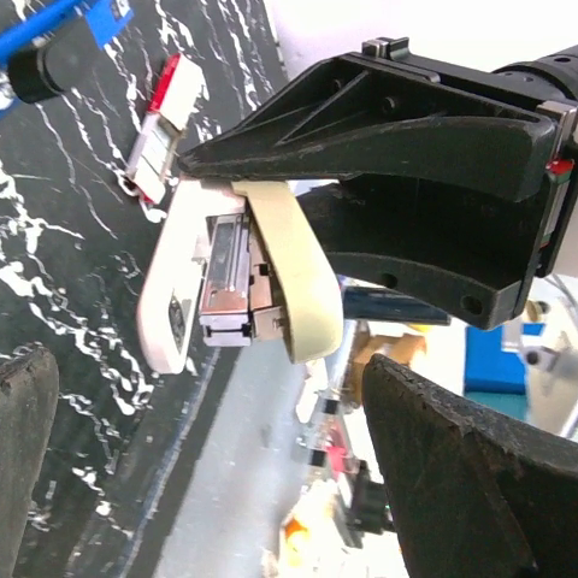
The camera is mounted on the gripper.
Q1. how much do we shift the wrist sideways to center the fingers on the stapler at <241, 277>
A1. right: 1.0 cm

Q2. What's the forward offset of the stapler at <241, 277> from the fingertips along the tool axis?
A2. 2.7 cm

